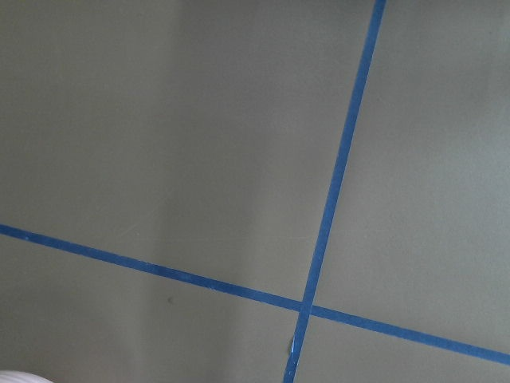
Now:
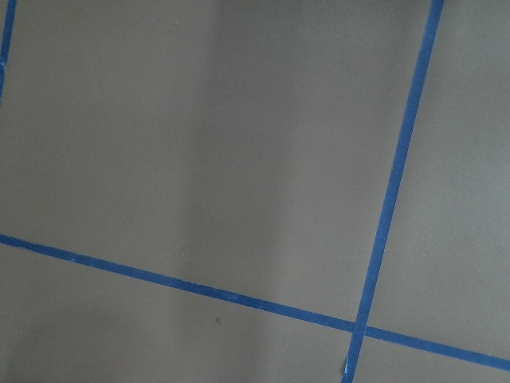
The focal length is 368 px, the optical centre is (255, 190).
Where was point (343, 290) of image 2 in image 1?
[291, 270]
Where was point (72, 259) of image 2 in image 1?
[26, 238]
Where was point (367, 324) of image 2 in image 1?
[313, 303]
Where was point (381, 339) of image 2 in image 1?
[326, 318]
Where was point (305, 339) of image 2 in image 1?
[254, 318]
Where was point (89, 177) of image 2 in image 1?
[48, 157]
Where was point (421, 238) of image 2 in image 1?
[364, 221]
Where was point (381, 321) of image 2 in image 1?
[326, 300]
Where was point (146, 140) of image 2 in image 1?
[107, 123]
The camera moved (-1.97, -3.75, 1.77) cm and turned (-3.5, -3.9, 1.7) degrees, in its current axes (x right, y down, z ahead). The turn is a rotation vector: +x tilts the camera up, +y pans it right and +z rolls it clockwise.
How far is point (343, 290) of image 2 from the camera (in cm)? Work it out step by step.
In image 1: (291, 270)
Lens distortion: small
Corrected for the turn = (291, 270) rotated by (3.5, 3.9, -1.7) degrees = (318, 246)
Parallax in y = 246 - 290 = -44 px
Pixels from centre = 246 - 190 = 56 px
Depth = (focal length · move down - pixels from centre · move ahead) / parallax = (368 · (-3.75) - 56 · 1.77) / (-44) = (-1380 - 99.12) / (-44) = -1479.12 / (-44) = 33.6 cm
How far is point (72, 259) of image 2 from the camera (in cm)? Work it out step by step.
In image 1: (26, 238)
Lens distortion: small
Corrected for the turn = (26, 238) rotated by (3.5, 3.9, -1.7) degrees = (62, 220)
Parallax in y = 220 - 259 = -39 px
Pixels from centre = 220 - 190 = 30 px
Depth = (focal length · move down - pixels from centre · move ahead) / parallax = (368 · (-3.75) - 30 · 1.77) / (-39) = (-1380 - 53.1) / (-39) = -1433.1 / (-39) = 36.7 cm
